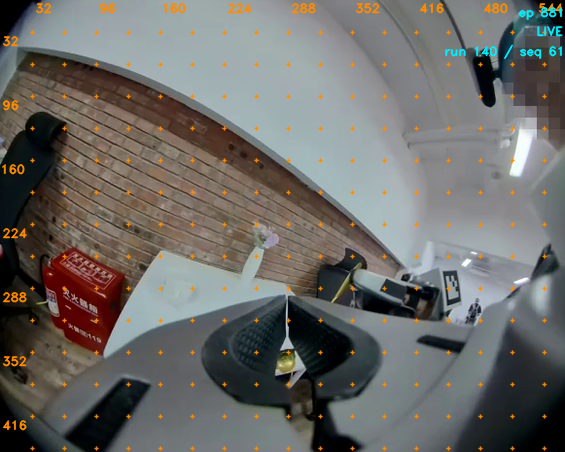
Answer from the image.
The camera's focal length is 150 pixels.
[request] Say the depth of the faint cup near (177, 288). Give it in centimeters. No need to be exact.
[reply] 40
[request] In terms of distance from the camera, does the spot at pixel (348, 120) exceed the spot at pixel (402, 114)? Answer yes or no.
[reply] No.
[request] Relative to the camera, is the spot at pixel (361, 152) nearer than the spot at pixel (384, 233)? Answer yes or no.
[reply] Yes.
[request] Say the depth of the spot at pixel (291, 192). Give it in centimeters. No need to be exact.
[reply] 94
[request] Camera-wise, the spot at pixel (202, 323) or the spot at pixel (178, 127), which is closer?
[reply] spot at pixel (202, 323)
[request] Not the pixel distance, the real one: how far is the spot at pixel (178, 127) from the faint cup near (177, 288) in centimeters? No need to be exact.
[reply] 73
